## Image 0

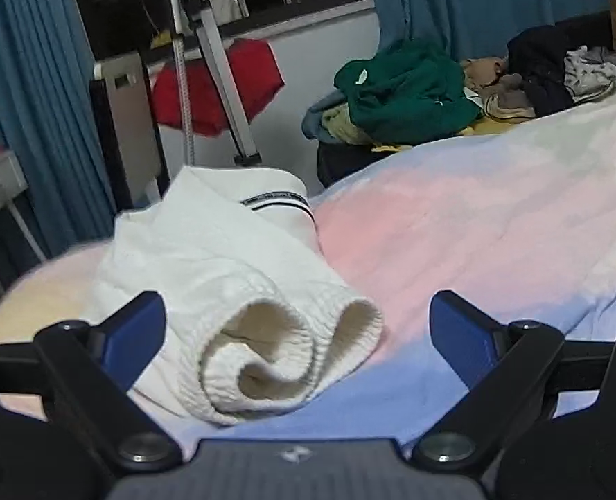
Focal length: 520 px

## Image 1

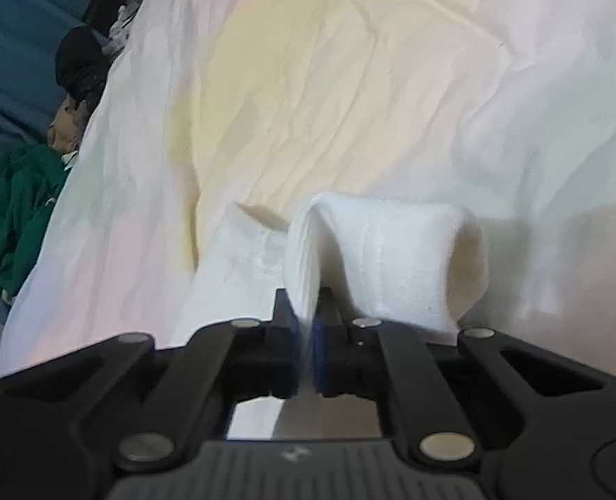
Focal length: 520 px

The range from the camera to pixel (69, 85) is 1.251 meters.
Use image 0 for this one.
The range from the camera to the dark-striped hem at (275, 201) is 0.623 meters.
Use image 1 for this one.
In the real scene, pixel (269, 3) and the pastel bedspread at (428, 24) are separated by 0.186 meters, point to point.
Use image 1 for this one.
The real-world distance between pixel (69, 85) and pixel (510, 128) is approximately 1.346 meters.
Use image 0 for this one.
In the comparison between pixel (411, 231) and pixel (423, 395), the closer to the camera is pixel (423, 395).
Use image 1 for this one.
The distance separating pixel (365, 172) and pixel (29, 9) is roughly 1.686 meters.
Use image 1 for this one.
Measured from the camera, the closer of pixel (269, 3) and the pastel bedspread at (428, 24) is the pastel bedspread at (428, 24).
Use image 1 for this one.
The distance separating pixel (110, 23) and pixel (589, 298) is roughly 1.708 meters.
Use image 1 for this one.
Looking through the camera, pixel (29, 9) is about 1.409 meters away.
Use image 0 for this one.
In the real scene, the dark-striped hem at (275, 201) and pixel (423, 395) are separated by 0.329 meters, point to point.
